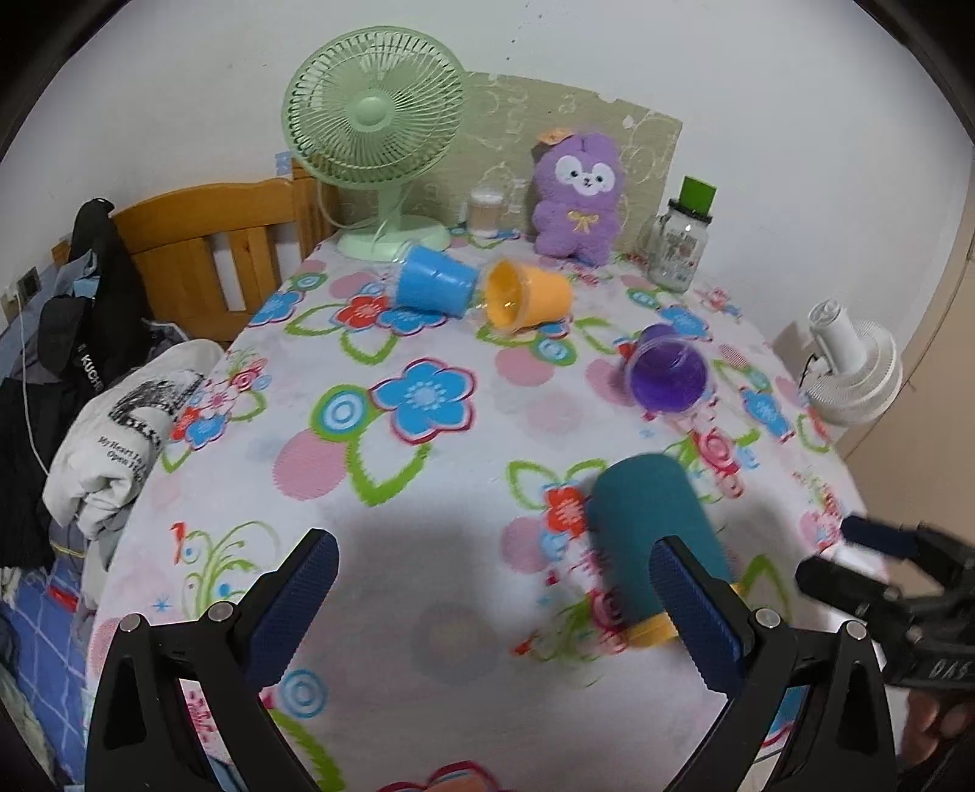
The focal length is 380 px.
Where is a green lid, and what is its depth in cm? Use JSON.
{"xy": [695, 194], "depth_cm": 40.4}
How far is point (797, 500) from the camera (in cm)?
26.3
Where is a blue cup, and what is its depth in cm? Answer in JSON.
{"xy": [431, 281], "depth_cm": 34.0}
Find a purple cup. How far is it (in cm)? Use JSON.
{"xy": [665, 375], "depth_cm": 34.2}
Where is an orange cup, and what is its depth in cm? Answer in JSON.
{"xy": [523, 295], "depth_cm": 33.0}
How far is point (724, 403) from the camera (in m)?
0.341
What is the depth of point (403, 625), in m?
0.178
